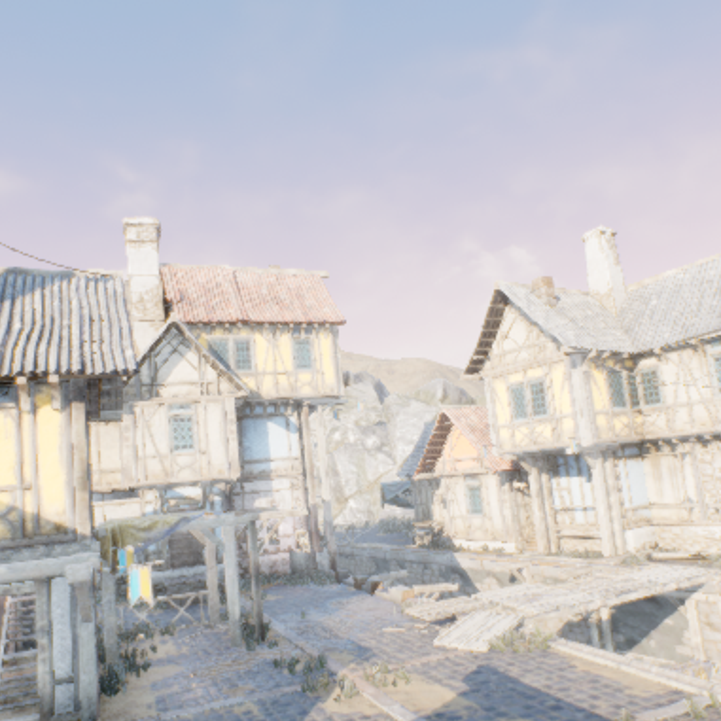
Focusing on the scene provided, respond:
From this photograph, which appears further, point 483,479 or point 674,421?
point 483,479

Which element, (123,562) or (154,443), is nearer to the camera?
(123,562)

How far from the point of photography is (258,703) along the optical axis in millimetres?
9695

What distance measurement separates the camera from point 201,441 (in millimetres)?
21514

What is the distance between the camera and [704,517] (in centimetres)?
2046

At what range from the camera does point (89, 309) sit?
12356mm

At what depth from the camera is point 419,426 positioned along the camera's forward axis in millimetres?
58143

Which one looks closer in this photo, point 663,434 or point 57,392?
point 57,392

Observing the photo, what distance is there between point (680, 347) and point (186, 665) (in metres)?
18.0

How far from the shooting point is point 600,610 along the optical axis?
19.1m

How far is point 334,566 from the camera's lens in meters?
23.4

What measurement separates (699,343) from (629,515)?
6.17 meters

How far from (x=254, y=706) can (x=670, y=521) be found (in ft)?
56.2

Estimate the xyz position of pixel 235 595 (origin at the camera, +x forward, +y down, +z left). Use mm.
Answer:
(13577, 5528, 2946)

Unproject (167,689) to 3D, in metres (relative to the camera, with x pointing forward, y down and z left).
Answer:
(10.66, 6.21, 3.64)

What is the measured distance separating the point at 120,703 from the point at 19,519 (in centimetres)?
377

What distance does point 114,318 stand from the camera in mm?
12163

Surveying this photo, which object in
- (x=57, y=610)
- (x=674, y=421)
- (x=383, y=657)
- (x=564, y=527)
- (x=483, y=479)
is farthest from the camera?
(x=483, y=479)

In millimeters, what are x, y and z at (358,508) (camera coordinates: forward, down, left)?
(55220, 13872, 323)

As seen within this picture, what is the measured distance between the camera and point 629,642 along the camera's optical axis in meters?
18.4

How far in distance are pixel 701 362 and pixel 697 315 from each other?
1.62 meters

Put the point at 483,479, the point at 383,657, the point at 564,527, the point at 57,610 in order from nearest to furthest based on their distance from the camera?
1. the point at 57,610
2. the point at 383,657
3. the point at 564,527
4. the point at 483,479

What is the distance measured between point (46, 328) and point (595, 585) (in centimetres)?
1447
